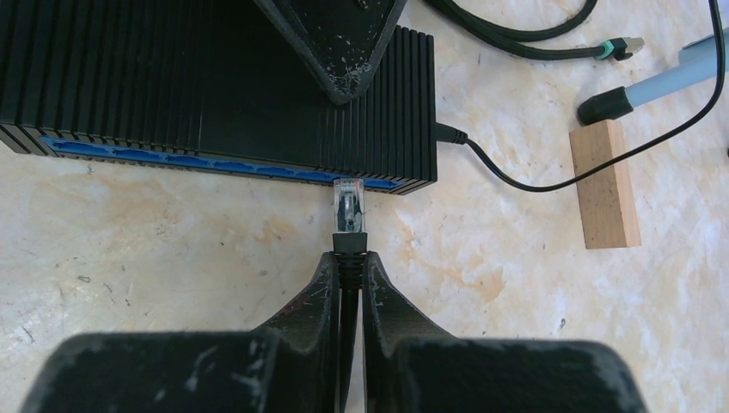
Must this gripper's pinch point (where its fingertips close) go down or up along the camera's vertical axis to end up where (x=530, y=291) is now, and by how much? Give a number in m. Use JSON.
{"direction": "down", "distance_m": 0.024}

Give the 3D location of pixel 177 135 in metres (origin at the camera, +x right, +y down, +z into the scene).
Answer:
(-0.056, -0.022, 0.111)

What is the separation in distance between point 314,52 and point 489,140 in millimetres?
125

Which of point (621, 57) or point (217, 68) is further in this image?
point (621, 57)

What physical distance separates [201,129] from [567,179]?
0.211 meters

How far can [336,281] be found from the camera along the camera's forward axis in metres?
0.112

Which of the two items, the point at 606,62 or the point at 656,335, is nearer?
the point at 656,335

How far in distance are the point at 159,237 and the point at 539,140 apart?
0.679 ft

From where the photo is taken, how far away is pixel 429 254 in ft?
0.577

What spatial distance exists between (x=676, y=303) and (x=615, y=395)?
0.315m

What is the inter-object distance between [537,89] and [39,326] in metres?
0.261

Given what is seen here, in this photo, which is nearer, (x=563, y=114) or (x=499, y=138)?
(x=499, y=138)

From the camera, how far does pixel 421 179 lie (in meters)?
0.147

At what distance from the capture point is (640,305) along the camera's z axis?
9.63 inches

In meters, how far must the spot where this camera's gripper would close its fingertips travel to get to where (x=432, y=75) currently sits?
0.084

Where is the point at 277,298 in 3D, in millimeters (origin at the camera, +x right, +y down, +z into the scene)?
(-34, 34, 142)

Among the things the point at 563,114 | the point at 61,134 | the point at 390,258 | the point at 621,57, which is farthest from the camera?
the point at 621,57

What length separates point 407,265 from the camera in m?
0.170

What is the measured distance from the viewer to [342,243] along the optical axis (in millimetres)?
135

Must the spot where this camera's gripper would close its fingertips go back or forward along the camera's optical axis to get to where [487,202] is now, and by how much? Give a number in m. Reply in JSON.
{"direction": "forward", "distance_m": 0.048}

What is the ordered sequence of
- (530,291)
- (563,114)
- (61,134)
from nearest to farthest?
(61,134) < (530,291) < (563,114)

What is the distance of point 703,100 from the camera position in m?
0.332

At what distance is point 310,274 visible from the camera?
150 mm

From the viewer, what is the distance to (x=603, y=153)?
0.218 meters

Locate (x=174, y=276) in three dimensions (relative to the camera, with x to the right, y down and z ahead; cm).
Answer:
(-6.6, 2.3, 12.8)

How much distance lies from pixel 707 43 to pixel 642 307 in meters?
0.197

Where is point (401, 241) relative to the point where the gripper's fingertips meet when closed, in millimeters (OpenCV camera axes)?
(21, -6, 21)
